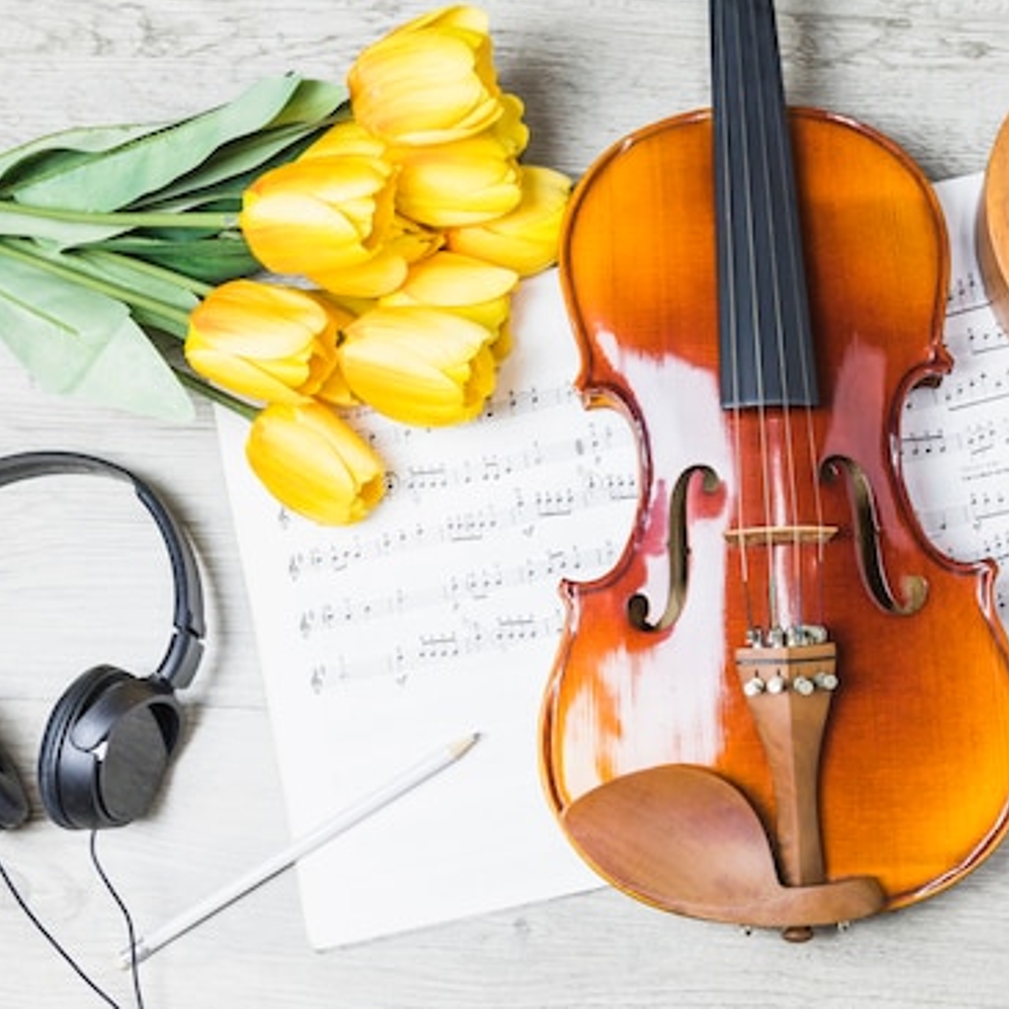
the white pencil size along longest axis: 18.6 cm
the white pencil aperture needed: 0.7 cm
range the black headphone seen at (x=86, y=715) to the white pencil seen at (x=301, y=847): 11.4 cm
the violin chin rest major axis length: 13.3 cm
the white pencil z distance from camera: 108.8 cm
